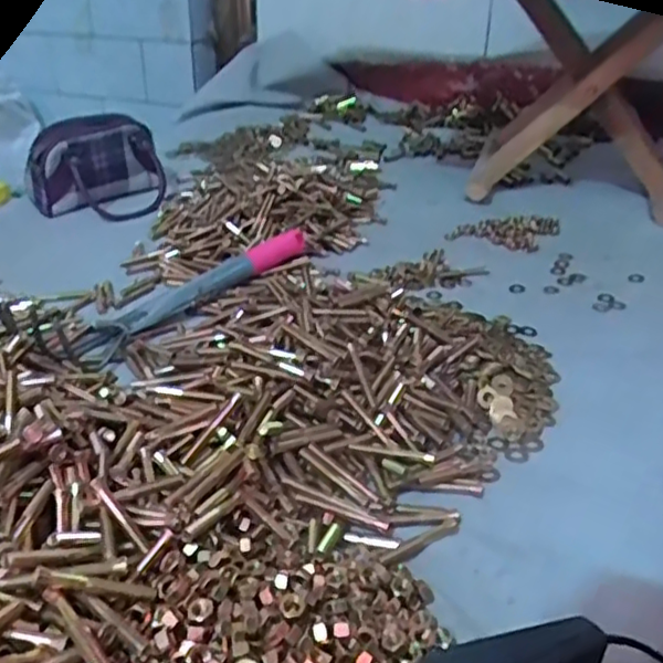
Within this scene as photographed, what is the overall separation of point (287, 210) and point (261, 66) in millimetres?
516

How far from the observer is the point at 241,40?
1332 millimetres

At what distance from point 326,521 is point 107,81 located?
4.265 feet

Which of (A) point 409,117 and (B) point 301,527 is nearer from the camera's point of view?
(B) point 301,527

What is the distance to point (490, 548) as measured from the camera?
1.303ft

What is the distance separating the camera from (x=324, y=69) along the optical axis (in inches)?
46.94

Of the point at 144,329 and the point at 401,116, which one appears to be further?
the point at 401,116

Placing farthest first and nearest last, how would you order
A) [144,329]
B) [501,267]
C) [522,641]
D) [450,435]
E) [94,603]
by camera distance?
[501,267], [144,329], [450,435], [94,603], [522,641]

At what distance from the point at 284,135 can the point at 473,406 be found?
74.5cm

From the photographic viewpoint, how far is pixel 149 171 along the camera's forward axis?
90.3cm

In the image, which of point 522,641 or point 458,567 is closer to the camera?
point 522,641

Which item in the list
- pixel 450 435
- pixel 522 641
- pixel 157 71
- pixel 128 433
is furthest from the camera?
pixel 157 71

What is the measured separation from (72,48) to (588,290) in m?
1.212

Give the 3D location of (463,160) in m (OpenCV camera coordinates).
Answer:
(0.192, -0.248, 0.996)

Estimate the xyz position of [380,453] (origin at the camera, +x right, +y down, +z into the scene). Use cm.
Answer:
(3.2, 8.1, 45.2)

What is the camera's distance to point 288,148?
108.7 centimetres

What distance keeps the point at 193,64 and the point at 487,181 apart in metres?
0.732

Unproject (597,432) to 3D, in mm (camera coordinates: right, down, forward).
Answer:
(194, 74, 501)

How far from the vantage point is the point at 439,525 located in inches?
15.96

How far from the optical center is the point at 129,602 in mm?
332

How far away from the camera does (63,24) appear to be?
4.585ft

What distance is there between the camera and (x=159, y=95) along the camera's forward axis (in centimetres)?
140.7

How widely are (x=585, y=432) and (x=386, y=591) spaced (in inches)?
8.76
